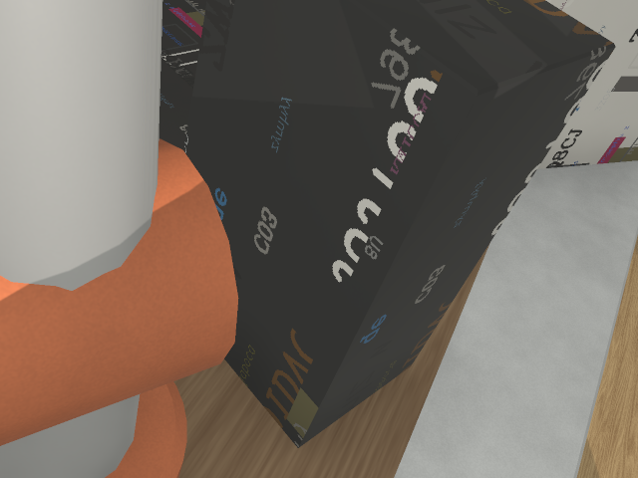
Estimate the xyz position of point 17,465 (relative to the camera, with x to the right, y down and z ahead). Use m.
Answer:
(-0.075, 0.056, 0.161)

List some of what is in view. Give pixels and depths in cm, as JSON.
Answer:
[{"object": "box", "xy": [368, 172], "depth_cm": 16.7}]

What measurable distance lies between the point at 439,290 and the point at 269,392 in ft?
0.244

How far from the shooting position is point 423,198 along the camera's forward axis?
156mm

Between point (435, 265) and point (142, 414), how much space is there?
0.331 feet

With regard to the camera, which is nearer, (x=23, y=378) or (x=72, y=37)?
(x=72, y=37)

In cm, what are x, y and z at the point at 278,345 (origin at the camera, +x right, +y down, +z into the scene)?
(-1.4, 3.7, 22.7)

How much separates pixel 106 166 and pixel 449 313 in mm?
230

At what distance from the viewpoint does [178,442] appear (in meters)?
0.198

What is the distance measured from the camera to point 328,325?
0.202 meters

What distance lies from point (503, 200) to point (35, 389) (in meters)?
0.145

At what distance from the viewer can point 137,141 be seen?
0.381 ft

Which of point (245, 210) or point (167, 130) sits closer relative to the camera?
point (245, 210)

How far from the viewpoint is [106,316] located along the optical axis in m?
0.126

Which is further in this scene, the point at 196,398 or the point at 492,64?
the point at 196,398

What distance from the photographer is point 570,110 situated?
0.188 m

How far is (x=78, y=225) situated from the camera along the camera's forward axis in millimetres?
115

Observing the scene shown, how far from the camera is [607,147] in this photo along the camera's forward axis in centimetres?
44.1
